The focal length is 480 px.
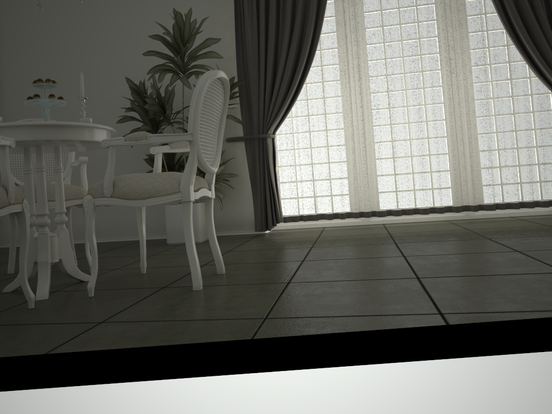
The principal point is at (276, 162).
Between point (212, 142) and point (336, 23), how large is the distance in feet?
8.67

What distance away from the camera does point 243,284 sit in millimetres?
2265

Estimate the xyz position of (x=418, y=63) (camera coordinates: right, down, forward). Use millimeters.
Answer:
(1330, -924, 4457)

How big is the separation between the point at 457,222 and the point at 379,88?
1449 millimetres

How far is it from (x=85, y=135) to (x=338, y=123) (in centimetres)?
270

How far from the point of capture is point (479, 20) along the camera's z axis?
4.40 metres

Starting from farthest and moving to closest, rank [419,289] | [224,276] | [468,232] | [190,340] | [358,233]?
1. [358,233]
2. [468,232]
3. [224,276]
4. [419,289]
5. [190,340]

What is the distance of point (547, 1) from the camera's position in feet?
13.9

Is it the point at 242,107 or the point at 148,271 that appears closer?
the point at 148,271

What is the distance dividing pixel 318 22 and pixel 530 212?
8.90 feet

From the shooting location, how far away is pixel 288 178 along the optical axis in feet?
15.3

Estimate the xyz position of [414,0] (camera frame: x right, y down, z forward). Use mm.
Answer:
(1325, -1550, 4561)

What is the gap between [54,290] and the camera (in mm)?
2457

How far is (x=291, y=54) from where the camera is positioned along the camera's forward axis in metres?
4.48

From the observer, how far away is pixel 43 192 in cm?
241

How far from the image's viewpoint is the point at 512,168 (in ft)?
14.0

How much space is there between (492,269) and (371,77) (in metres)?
2.68

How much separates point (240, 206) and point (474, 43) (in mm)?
2714

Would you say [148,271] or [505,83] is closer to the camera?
[148,271]

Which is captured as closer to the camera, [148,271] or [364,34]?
[148,271]

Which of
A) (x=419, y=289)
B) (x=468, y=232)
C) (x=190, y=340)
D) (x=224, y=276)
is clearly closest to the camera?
(x=190, y=340)

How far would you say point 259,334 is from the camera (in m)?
1.47

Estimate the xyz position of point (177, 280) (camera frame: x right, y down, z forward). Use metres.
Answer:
(-0.52, 0.62, 2.49)
